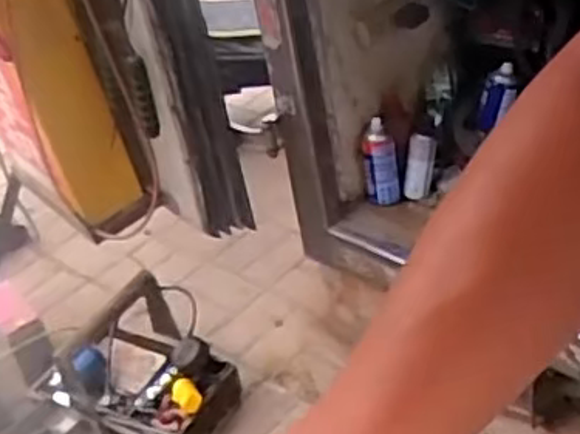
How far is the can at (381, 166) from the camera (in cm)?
162.1
